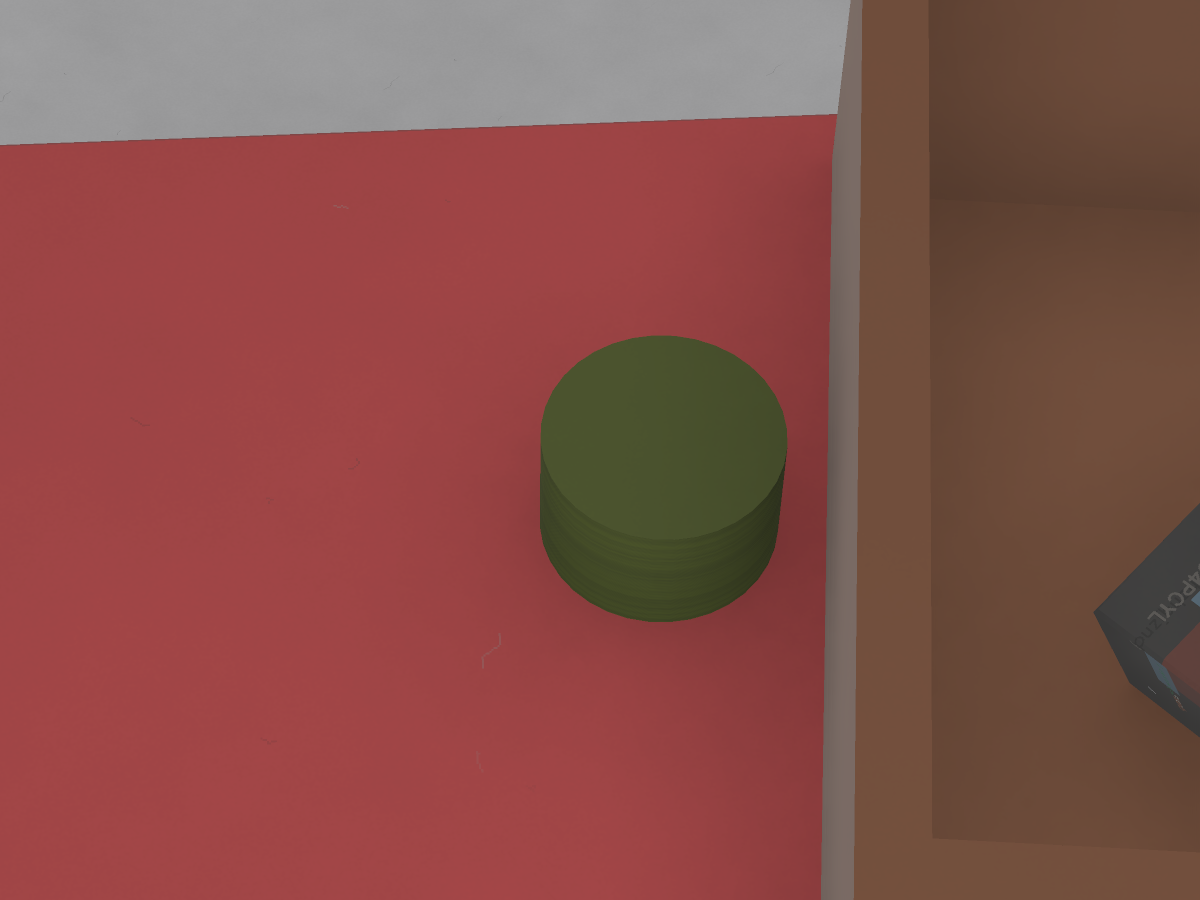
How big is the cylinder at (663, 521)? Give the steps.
Physical size ≈ 5.1 cm
Edge pixels: (663, 336), (663, 621)
Size in the image = 621 - 336 = 285 px
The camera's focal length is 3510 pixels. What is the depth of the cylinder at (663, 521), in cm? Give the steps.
Depth = focal length · physical size / size in the image = 3510 · 5.1 / 285 = 62.8 cm
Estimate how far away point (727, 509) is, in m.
0.61
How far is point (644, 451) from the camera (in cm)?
61.4
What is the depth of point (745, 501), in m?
0.61
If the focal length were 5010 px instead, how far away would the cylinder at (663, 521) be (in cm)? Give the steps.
Depth = focal length · physical size / size in the image = 5010 · 5.1 / 285 = 89.7 cm
